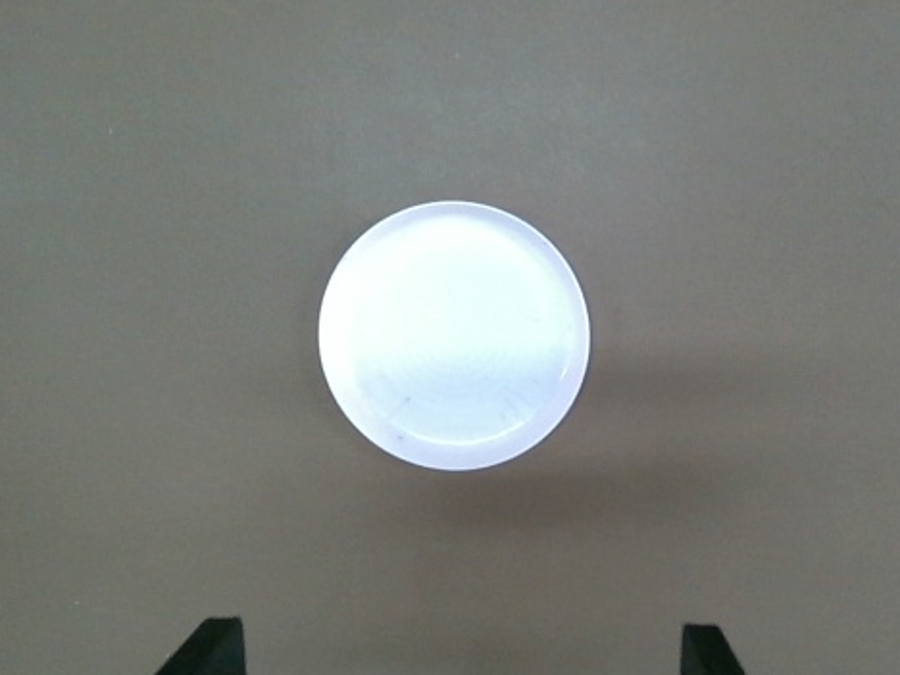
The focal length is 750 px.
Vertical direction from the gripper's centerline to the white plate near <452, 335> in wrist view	Up
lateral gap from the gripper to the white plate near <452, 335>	Left: 3.1 cm
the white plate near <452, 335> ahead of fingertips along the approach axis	36.3 cm
